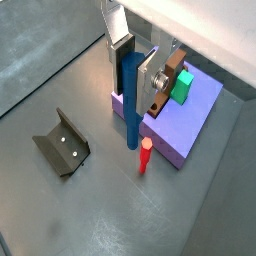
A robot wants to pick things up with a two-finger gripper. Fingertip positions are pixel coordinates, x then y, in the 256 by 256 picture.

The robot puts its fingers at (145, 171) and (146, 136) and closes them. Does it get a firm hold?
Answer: Yes

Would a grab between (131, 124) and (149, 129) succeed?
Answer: No

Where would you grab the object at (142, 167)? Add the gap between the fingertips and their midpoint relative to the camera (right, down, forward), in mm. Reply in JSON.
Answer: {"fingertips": [[135, 149], [155, 156]], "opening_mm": 43, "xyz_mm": [44, 41, 338]}

